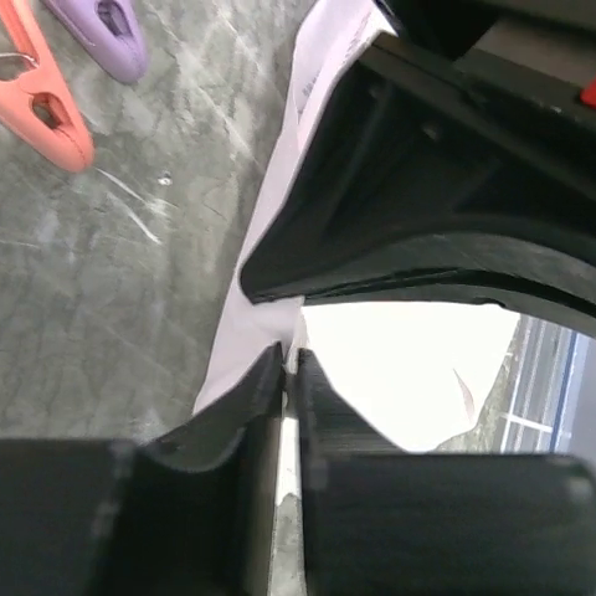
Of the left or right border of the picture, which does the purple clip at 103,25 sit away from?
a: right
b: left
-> a
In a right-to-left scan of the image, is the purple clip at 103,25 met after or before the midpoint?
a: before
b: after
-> b
